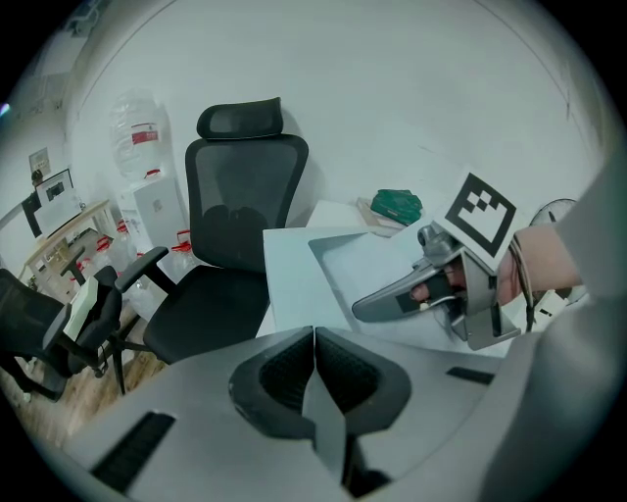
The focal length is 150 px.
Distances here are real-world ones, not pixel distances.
Q: distance between the spot at (x=251, y=239) and the spot at (x=208, y=343)?
A: 42.1 cm
Q: How much distance separates the camera from the folder near (x=294, y=276)?
A: 15.6 cm
Q: Roughly how far is the folder near (x=294, y=276) from the spot at (x=212, y=137) in the actual scene?
A: 68.5 cm
Q: How far is the spot at (x=323, y=300) away from the spot at (x=212, y=243)?
A: 66.4 cm
Q: Guess how far the spot at (x=396, y=294) is from the lens.
A: 12.6 cm
Q: For this image, determine the depth of the spot at (x=323, y=300).
A: 14.1 cm
Q: Could you estimate how far the spot at (x=251, y=239) is from the camera?
A: 59.3 cm
Q: Looking at this photo, is the spot at (x=359, y=224) farther from the camera than the spot at (x=212, y=243)? Reply YES or NO.
A: NO
